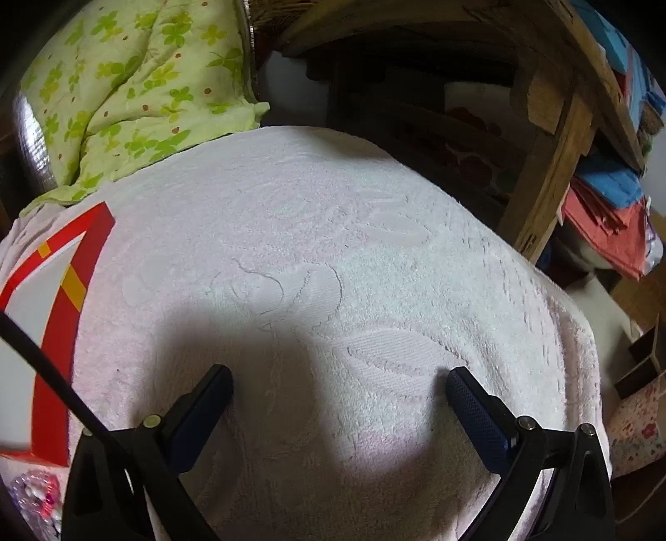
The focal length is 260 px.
Query: Would the spot at pixel 431,157 be farther from the viewpoint than the spot at pixel 253,273?
Result: yes
Query: Is the distance from the camera to the spot at pixel 486,268 greater than the distance to the spot at pixel 154,128?
Result: no
Query: What's the depth of the spot at pixel 267,144 in this frame? Reply in plain English.
Result: Relative to the camera, the spot at pixel 267,144 sits at a depth of 31.4 cm.
Query: For this image, is the camera closer to the spot at pixel 291,192 or not, when compared with the spot at pixel 239,428?
Result: no
Query: Tell me the distance between the spot at pixel 431,157 and the spot at pixel 239,428. Reply in plain English.
Result: A string stretched from the spot at pixel 431,157 to the spot at pixel 239,428 would measure 62.9 cm.
Query: Please compute the straight-line distance between the spot at pixel 291,192 and the spot at pixel 253,273. Reply in plain English.
Result: The spot at pixel 253,273 lies at a distance from the spot at pixel 291,192 of about 9.9 cm.
